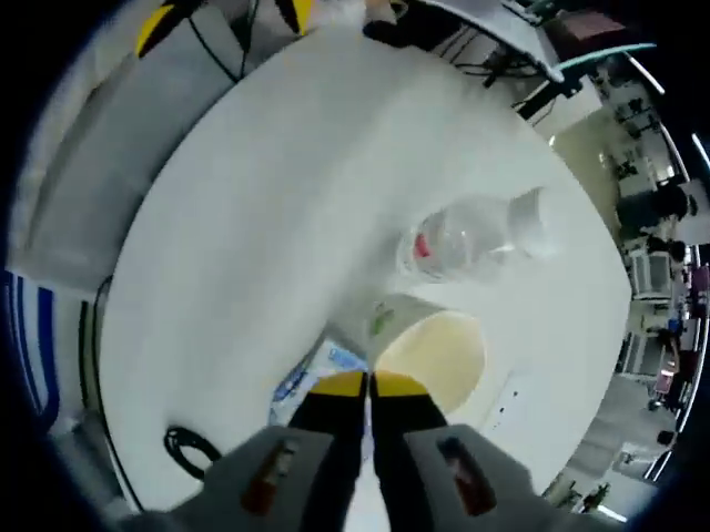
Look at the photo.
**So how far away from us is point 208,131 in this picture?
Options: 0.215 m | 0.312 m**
0.215 m

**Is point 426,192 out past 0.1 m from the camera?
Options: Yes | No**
Yes

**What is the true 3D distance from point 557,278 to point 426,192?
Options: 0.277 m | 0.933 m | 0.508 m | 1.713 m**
0.277 m

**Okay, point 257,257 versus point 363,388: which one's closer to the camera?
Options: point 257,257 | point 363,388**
point 363,388

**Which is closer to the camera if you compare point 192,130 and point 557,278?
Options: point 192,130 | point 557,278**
point 192,130

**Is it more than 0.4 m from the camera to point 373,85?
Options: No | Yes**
No

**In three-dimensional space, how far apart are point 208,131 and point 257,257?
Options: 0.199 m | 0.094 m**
0.199 m

